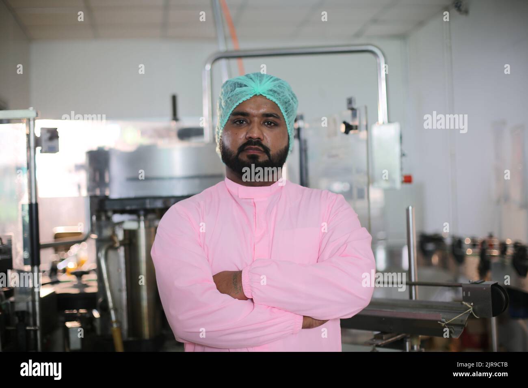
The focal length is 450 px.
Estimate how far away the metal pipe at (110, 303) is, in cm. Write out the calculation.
Opposite edges: (108, 243), (115, 351)
Physical span ≈ 34.5 cm
Apparent span = √((115 - 108)² + (351 - 243)²) = 108 px
Depth = focal length · physical span / apparent span = 450 · 34.5 / 108 = 143.8 cm
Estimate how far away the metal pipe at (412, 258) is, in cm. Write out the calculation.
Opposite edges: (410, 205), (414, 300)
Physical span ≈ 28.3 cm
Apparent span = √((414 - 410)² + (300 - 205)²) = 95 px
Depth = focal length · physical span / apparent span = 450 · 28.3 / 95 = 134.1 cm
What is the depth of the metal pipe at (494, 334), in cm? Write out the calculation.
Opposite edges: (493, 317), (495, 351)
Physical span ≈ 12.5 cm
Apparent span = √((495 - 493)² + (351 - 317)²) = 34 px
Depth = focal length · physical span / apparent span = 450 · 12.5 / 34 = 165.4 cm
